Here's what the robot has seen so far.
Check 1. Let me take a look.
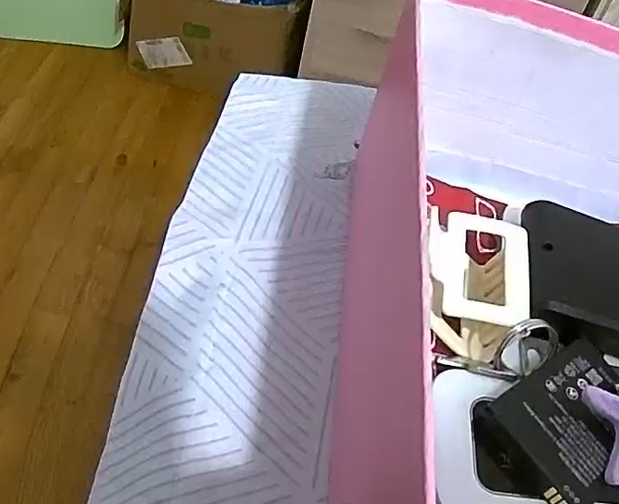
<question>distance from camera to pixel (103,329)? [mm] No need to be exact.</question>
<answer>about 1016 millimeters</answer>
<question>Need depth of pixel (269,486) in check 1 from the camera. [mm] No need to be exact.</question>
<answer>about 215 millimeters</answer>
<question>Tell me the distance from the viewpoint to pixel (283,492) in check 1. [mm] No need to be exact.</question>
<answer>about 214 millimeters</answer>
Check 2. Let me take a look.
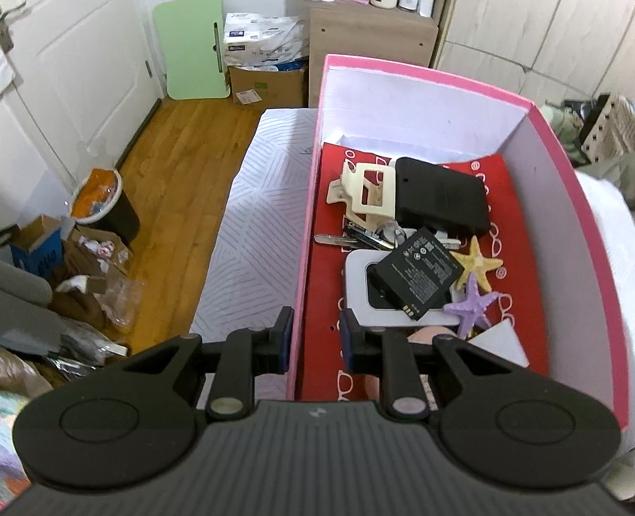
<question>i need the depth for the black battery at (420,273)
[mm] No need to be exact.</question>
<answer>about 224 millimeters</answer>
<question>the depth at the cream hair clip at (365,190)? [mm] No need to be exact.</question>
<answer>about 255 millimeters</answer>
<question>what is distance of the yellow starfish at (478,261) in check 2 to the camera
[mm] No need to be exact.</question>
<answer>about 229 millimeters</answer>
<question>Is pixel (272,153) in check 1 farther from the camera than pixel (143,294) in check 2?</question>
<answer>no</answer>
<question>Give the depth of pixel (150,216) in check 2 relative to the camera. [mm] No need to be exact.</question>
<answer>about 1034 millimeters</answer>
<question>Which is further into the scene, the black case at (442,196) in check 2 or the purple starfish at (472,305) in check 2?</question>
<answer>the black case</answer>
